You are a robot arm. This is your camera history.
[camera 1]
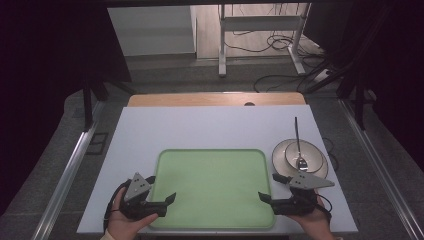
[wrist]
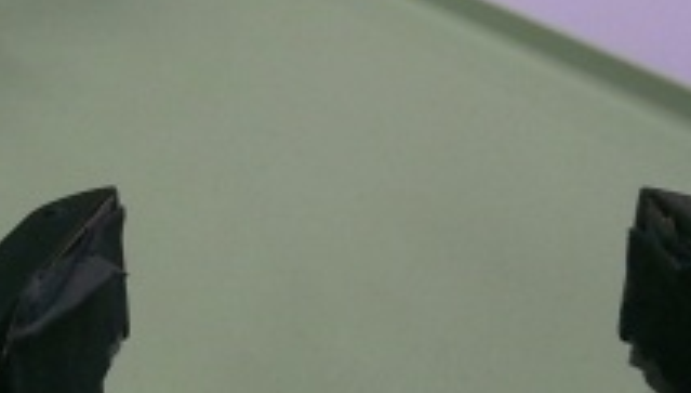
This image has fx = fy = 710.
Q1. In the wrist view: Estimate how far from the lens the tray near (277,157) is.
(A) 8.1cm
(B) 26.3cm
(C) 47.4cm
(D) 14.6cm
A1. B

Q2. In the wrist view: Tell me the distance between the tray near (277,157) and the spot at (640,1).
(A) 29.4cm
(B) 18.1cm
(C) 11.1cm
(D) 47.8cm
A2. B

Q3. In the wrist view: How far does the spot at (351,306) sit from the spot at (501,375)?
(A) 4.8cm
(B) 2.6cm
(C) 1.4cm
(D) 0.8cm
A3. A

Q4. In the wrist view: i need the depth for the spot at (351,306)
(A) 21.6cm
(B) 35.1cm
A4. A

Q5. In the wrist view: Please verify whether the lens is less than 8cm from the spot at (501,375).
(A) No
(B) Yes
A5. A

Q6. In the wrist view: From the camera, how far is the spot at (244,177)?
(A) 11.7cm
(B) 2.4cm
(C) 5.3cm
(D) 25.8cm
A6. D

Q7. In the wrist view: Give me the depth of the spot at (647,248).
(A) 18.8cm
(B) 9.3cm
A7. B

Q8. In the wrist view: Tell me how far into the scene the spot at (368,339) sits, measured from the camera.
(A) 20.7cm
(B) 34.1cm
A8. A

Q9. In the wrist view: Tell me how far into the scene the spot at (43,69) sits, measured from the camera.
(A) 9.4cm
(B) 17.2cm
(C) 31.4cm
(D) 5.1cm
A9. C

